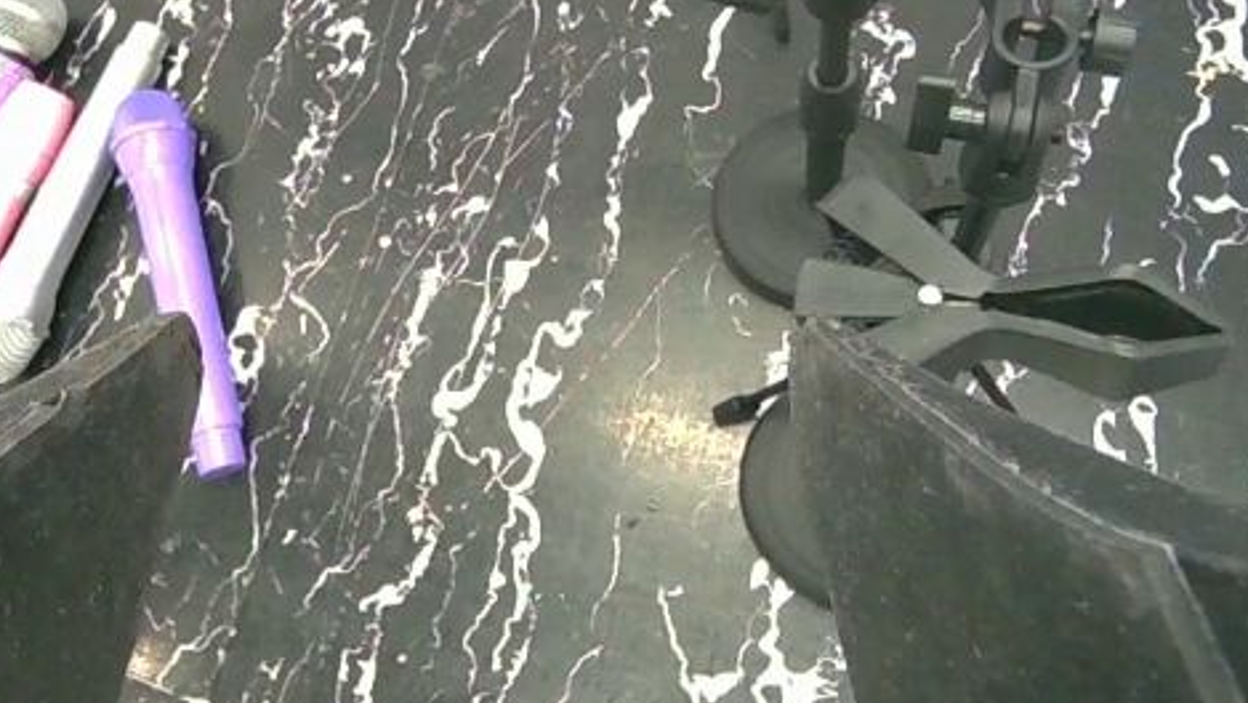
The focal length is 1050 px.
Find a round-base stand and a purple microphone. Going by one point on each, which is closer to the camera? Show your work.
Round-base stand: pixel (767, 222), depth ≈ 52.5 cm
Purple microphone: pixel (153, 142), depth ≈ 60.8 cm
Compare the depths: 52.5 < 60.8
Closer: round-base stand
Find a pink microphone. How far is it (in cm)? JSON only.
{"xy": [27, 134], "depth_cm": 64.3}
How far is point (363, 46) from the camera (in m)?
0.65
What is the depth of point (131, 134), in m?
0.61
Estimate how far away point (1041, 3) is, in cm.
26.9
